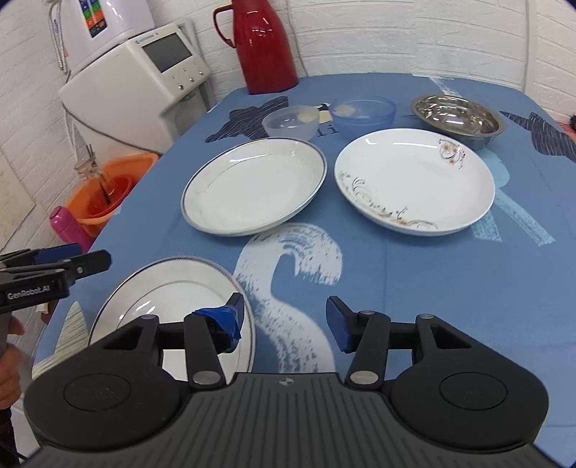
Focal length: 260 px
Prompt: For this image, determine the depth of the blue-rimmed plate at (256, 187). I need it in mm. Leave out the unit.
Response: 334

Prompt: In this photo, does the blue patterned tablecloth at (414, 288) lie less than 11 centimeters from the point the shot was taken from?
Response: No.

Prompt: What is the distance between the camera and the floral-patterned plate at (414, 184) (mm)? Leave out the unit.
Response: 284

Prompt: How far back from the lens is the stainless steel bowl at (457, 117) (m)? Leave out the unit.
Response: 0.333

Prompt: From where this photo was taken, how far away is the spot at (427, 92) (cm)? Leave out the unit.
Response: 47.8

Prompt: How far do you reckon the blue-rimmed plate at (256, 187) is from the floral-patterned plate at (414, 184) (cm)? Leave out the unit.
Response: 19.4

